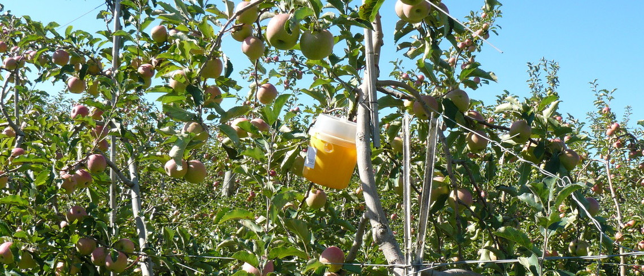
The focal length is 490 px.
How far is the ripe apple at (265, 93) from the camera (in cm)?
247.3
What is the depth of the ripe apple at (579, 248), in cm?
232.0
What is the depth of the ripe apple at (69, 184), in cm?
231.6
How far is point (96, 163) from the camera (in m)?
2.432
